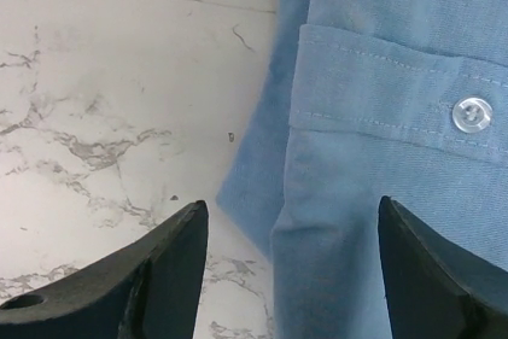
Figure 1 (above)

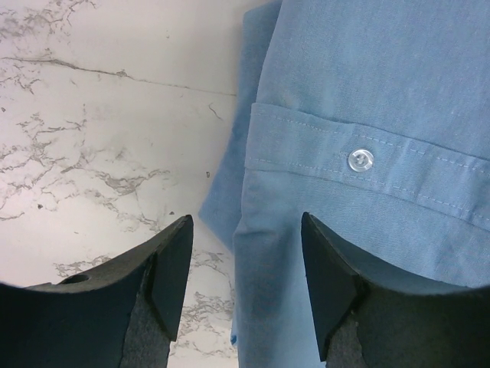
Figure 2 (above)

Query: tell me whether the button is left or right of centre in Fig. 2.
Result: Right
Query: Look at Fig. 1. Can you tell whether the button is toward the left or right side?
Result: Right
